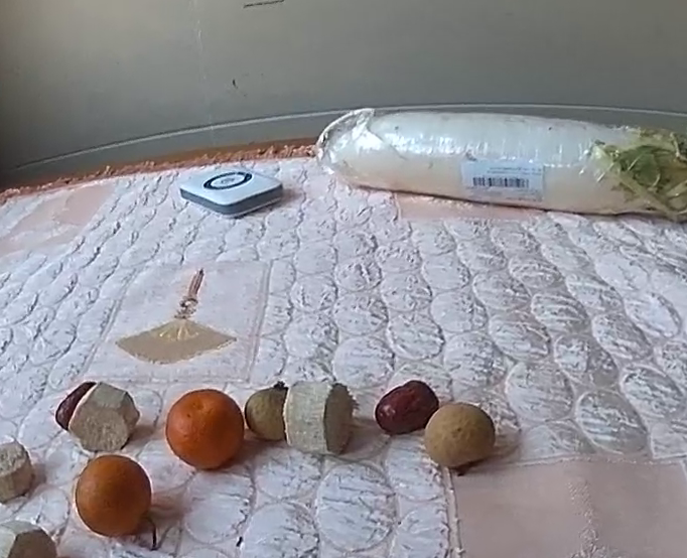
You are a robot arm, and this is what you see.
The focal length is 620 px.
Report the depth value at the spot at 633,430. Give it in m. It's 0.243 metres away.
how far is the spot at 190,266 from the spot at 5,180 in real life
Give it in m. Roughly 0.636 metres in a straight line.
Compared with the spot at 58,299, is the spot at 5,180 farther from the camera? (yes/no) Yes
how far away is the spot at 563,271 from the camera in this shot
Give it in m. Depth: 0.375 metres.
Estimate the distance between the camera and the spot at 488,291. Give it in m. 0.359 metres, roughly.
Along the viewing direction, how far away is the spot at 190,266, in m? I'd estimate 0.432 metres.
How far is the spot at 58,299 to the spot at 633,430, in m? Close to 0.377 metres.
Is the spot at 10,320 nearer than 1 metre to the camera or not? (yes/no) Yes
